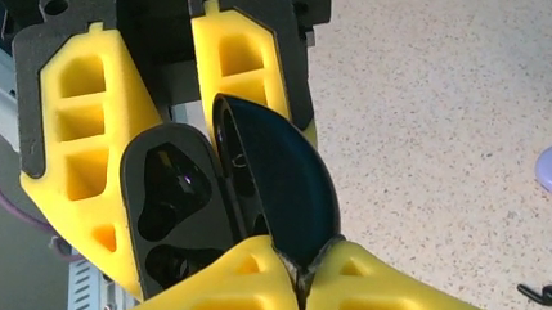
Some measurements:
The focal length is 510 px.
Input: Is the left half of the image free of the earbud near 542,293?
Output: yes
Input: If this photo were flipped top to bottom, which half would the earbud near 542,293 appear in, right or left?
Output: right
